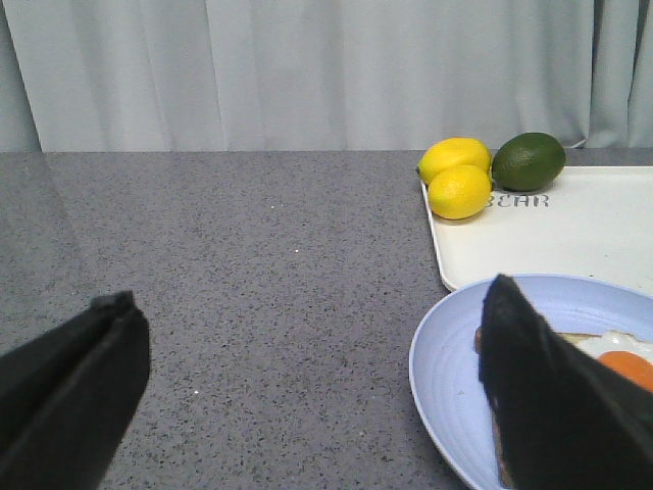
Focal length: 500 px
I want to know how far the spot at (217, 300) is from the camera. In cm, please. 44.6 cm.
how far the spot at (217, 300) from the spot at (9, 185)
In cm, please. 42.4 cm.
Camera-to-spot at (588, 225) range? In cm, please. 53.2 cm.
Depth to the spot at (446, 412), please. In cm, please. 32.2 cm.
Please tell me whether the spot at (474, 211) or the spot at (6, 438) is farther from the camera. The spot at (474, 211).
